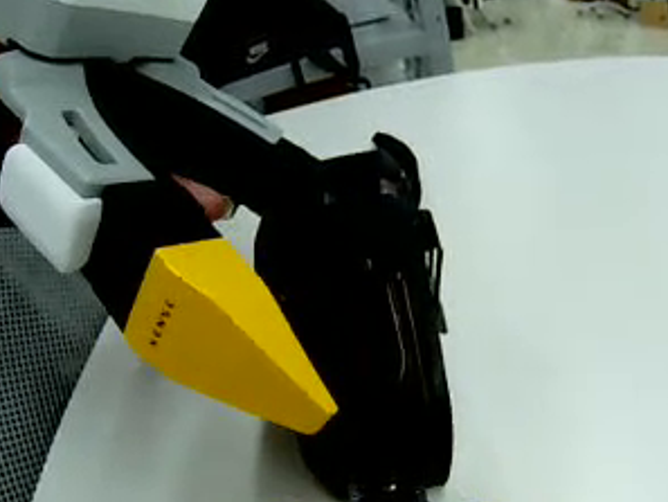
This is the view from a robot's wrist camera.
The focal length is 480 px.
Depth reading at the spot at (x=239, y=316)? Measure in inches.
3.6 in
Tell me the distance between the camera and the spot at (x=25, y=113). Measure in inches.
3.8 in
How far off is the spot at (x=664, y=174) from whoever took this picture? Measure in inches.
9.4 in
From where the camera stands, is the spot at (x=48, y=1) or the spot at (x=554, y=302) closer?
the spot at (x=48, y=1)
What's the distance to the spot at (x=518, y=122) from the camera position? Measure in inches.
13.1 in
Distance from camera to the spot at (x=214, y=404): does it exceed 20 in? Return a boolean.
false
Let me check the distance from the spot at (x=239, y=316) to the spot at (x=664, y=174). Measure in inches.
10.7 in
